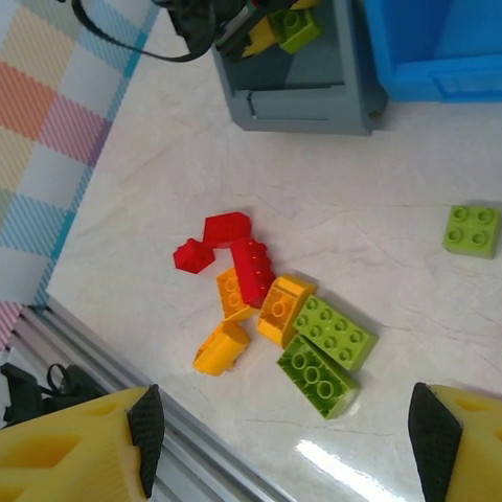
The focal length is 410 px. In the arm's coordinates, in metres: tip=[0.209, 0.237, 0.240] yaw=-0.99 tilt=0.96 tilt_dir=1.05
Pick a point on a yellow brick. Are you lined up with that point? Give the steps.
Yellow brick: pixel (289, 292)
Going straight down, the gripper lands at: (476, 405)
Error right in the picture: about -0.132 m
Error up in the picture: about 0.094 m
Picture right, in the arm's axes = (cos(yaw), sin(yaw)) = (cos(-0.99), sin(-0.99)) = (0.549, -0.836)
Picture up, in the arm's axes = (-sin(yaw), cos(yaw)) = (0.836, 0.549)
Move = error right * picture right + error up * picture up = -0.132 * (0.549, -0.836) + 0.094 * (0.836, 0.549) = (0.006, 0.162) m
Goal = tip + move = (0.209, 0.237) + (0.006, 0.162) = (0.215, 0.399) m
Length of the move = sqrt(0.006^2 + 0.162^2) = 0.162 m
Lined up (within 0.02 m)? 0.162 >= 0.02, so no
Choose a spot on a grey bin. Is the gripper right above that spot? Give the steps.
Grey bin: pixel (321, 89)
Going straight down, the gripper lands at: (476, 405)
Error right in the picture: about -0.066 m
Error up in the picture: about 0.246 m
Picture right, in the arm's axes = (cos(yaw), sin(yaw)) = (cos(-0.99), sin(-0.99)) = (0.549, -0.836)
Picture up, in the arm's axes = (-sin(yaw), cos(yaw)) = (0.836, 0.549)
Move = error right * picture right + error up * picture up = -0.066 * (0.549, -0.836) + 0.246 * (0.836, 0.549) = (0.169, 0.190) m
Goal = tip + move = (0.209, 0.237) + (0.169, 0.190) = (0.378, 0.427) m
Length of the move = sqrt(0.169^2 + 0.190^2) = 0.254 m
Lined up (within 0.02 m)? 0.254 >= 0.02, so no
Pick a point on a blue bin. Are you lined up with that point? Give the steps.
Blue bin: pixel (440, 49)
Going straight down, the gripper lands at: (476, 405)
Error right in the picture: about 0.023 m (measured in the arm's xy plane; from this camera angle, the point appears left of the landing spot)
Error up in the picture: about 0.284 m
Picture right, in the arm's axes = (cos(yaw), sin(yaw)) = (cos(-0.99), sin(-0.99)) = (0.549, -0.836)
Picture up, in the arm's axes = (-sin(yaw), cos(yaw)) = (0.836, 0.549)
Move = error right * picture right + error up * picture up = 0.023 * (0.549, -0.836) + 0.284 * (0.836, 0.549) = (0.250, 0.137) m
Goal = tip + move = (0.209, 0.237) + (0.250, 0.137) = (0.459, 0.374) m
Length of the move = sqrt(0.250^2 + 0.137^2) = 0.285 m
Lined up (within 0.02 m)? 0.285 >= 0.02, so no
